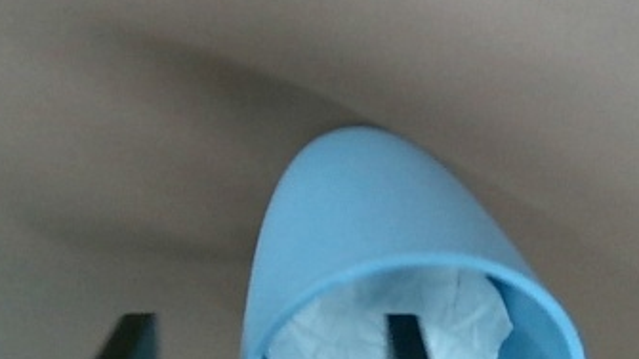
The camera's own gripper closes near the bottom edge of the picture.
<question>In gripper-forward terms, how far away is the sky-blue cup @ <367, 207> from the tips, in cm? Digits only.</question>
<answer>2.0</answer>
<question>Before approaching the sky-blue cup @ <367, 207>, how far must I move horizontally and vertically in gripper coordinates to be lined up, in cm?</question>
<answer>2.3 to the right, 2.8 up</answer>
